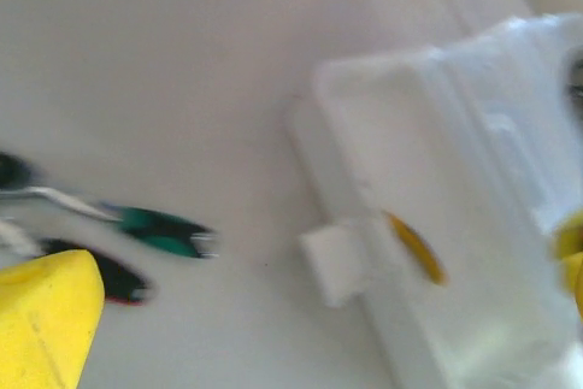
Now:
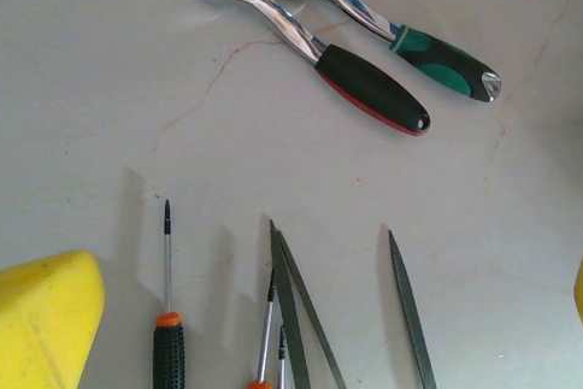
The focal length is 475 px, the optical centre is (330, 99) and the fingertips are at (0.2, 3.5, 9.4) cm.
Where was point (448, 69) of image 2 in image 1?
[170, 239]
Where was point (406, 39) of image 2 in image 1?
[129, 218]
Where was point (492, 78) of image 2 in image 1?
[202, 239]
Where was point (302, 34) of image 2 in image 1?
[24, 236]
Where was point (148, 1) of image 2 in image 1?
out of view
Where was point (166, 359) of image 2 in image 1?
out of view
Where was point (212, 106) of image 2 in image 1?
out of view
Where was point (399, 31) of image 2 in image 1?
[122, 213]
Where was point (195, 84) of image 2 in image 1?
out of view
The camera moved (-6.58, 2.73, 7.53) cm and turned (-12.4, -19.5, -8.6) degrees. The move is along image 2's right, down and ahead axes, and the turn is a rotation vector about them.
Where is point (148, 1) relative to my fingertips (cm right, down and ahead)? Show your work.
Match in image 1: out of view, so can't triangulate
Depth ≈ 23.8 cm
Right of the camera = (x - centre x) · depth / focal length = (148 - 330) · 23.8 / 475 = -9.1 cm
Down from the camera = (y - centre y) · depth / focal length = (1 - 99) · 23.8 / 475 = -4.9 cm
From the fingertips = (right, down, depth) - fingertips = (-9.1, -4.9, 23.8) - (0.2, 3.5, 9.4) = (-9.3, -8.4, 14.4) cm
If I closed now, would that point be between the fingertips? no
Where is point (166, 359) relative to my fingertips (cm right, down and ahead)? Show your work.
Match in image 1: out of view, so can't triangulate
Depth ≈ 20.3 cm
Right of the camera ≈ -7.1 cm
Down from the camera ≈ 11.3 cm
From the fingertips = (right, down, depth) - fingertips = (-7.1, 11.3, 20.3) - (0.2, 3.5, 9.4) = (-7.3, 7.8, 10.9) cm
If I closed now, would that point be between the fingertips? no
